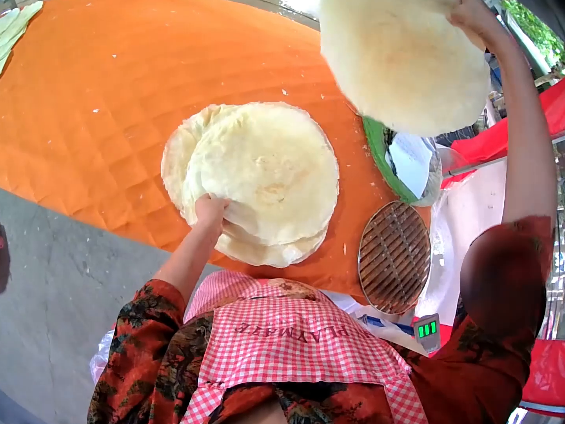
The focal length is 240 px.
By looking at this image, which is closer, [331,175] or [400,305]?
[331,175]

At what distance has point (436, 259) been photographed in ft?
6.275

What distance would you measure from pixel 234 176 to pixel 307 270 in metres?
0.317

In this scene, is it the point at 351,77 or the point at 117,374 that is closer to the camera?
the point at 117,374

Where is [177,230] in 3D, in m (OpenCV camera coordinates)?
(-0.247, 0.043, 0.531)

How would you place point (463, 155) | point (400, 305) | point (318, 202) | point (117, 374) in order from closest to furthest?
1. point (117, 374)
2. point (318, 202)
3. point (400, 305)
4. point (463, 155)

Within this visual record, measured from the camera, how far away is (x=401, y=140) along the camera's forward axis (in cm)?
83.9

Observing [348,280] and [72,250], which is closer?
[348,280]

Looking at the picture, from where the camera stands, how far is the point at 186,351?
0.763 ft

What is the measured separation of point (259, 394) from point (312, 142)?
2.090 feet

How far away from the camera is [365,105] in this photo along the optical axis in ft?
1.652

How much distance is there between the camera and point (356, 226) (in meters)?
0.723

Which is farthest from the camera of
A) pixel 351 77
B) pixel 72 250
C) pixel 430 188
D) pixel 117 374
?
pixel 72 250

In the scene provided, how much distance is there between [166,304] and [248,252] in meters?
0.249

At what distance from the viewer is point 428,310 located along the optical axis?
180.4 cm

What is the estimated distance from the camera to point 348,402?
0.158 metres

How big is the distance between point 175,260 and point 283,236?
26.9 cm

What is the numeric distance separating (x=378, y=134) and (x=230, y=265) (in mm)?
663

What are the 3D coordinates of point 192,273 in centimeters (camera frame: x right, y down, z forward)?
(-15.9, 11.0, 39.7)

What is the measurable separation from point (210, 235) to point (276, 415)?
0.345 metres

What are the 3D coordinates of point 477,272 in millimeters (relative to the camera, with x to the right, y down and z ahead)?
(241, 69, 214)

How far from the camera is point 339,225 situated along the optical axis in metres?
0.697

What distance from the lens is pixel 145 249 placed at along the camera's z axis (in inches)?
45.61
